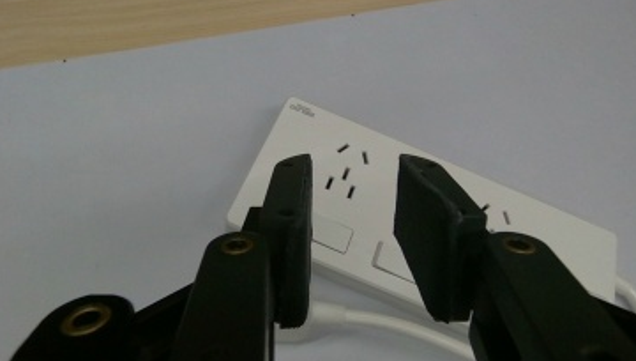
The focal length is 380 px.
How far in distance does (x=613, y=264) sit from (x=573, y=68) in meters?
0.17

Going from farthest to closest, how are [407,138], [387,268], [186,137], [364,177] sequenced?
[407,138] > [186,137] > [364,177] > [387,268]

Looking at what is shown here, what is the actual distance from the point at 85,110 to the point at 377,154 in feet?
0.58

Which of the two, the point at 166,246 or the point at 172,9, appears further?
the point at 172,9

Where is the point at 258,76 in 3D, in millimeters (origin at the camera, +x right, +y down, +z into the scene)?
(-40, -70, 261)

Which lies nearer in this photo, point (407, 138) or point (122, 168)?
point (122, 168)

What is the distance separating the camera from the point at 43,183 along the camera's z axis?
0.21 m

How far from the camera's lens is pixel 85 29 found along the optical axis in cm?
28.1

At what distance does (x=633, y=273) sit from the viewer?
0.780 ft

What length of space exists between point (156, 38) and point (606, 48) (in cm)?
36.7

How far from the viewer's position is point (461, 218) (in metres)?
0.08

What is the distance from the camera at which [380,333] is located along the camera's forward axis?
8.06 inches

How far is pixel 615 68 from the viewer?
31.1 cm

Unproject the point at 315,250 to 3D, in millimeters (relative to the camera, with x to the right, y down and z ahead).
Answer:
(-1, 35, 194)

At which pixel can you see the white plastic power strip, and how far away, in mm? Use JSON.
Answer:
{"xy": [357, 213], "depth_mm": 206}

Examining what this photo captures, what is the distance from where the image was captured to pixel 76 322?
61 millimetres

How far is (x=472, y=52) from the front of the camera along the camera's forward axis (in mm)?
297

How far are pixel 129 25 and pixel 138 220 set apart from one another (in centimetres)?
16.1
